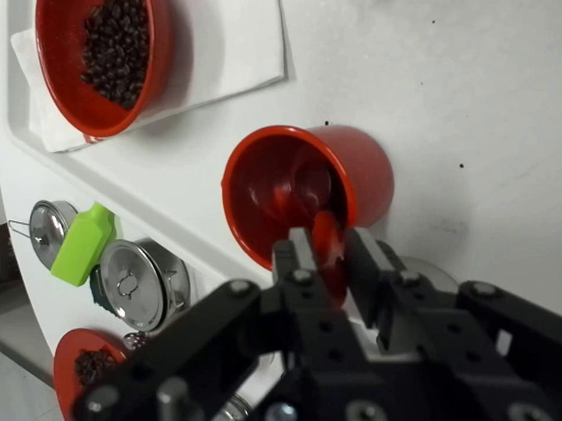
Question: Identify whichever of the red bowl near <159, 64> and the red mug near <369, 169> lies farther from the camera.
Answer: the red bowl

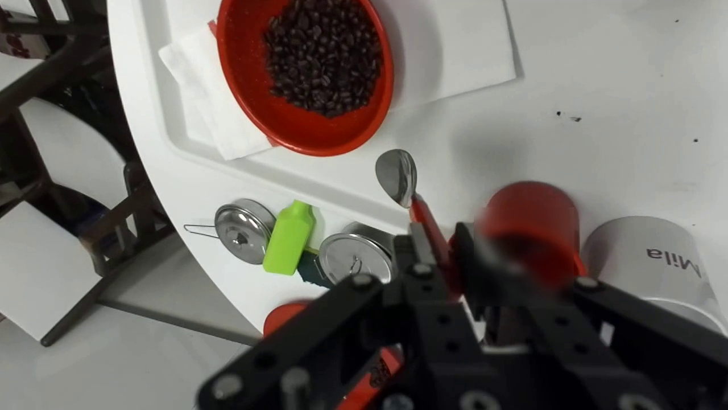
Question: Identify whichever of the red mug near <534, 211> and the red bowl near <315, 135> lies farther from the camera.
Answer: the red bowl

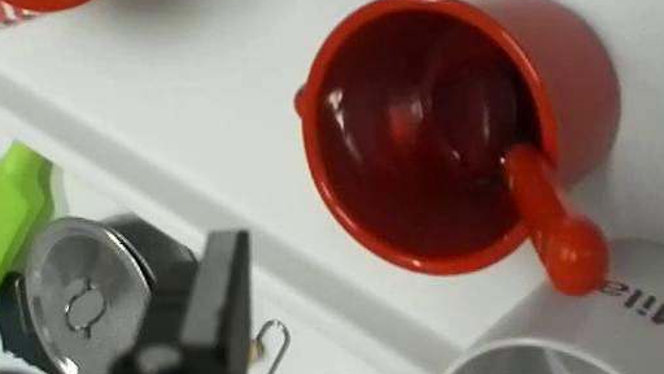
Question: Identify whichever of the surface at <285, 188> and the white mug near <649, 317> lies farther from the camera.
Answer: the surface at <285, 188>

